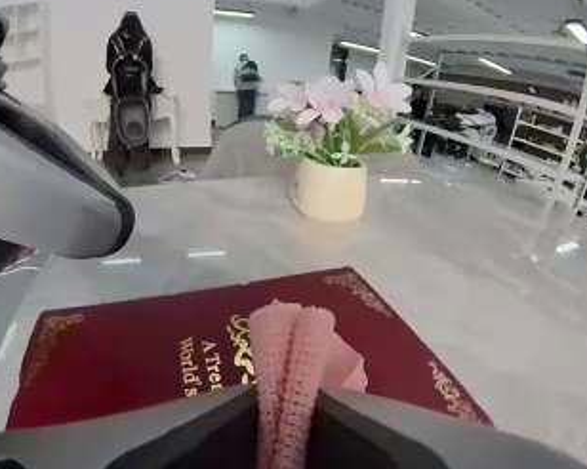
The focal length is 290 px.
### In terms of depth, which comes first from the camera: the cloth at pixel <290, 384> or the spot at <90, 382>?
The cloth at pixel <290, 384> is the nearer one.

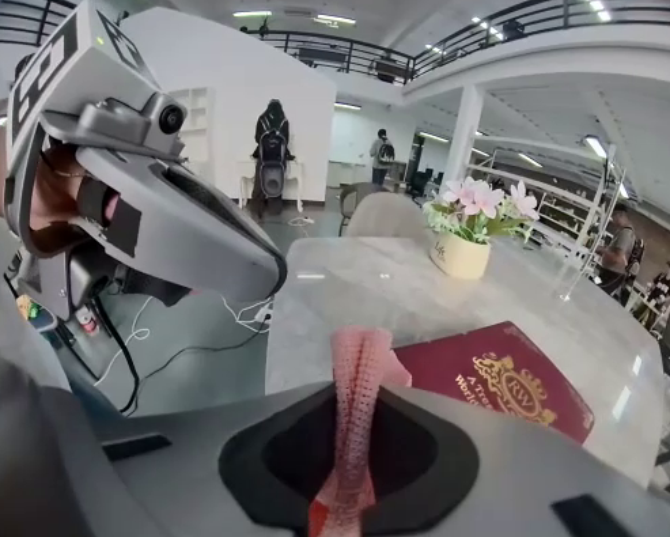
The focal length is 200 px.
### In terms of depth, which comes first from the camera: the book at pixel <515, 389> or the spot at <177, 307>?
The book at pixel <515, 389> is the nearer one.

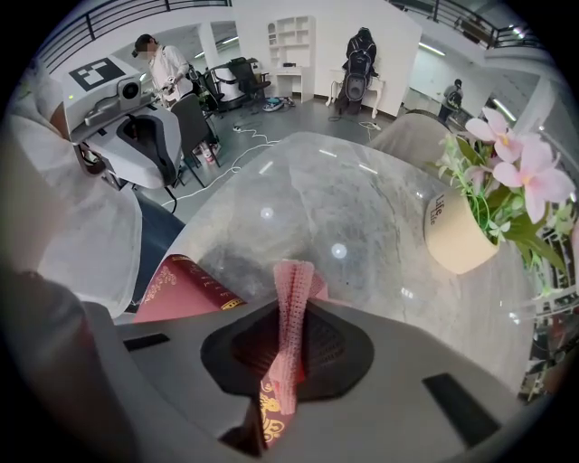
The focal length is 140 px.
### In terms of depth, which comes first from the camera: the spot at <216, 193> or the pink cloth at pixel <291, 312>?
The pink cloth at pixel <291, 312> is the nearer one.

